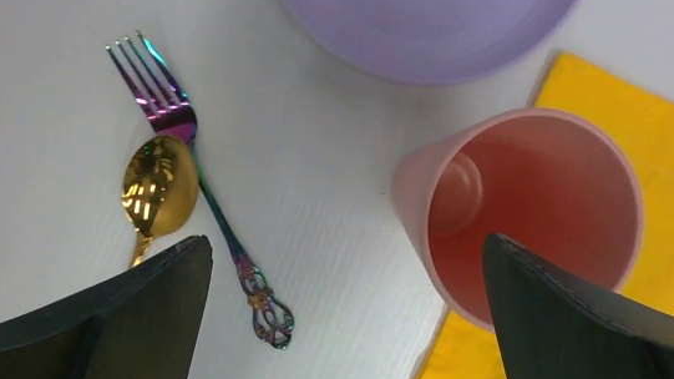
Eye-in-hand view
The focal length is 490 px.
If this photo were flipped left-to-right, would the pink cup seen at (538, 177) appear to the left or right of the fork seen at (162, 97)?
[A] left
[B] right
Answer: [A]
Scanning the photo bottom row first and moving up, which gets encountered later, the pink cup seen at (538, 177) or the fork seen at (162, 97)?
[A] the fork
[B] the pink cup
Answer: [A]
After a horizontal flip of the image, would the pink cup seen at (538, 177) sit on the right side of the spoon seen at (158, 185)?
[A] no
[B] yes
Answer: [A]
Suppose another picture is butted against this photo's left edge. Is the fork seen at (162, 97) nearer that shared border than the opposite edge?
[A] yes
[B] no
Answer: [A]
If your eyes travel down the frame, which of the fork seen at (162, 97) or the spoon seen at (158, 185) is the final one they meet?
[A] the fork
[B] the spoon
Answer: [B]
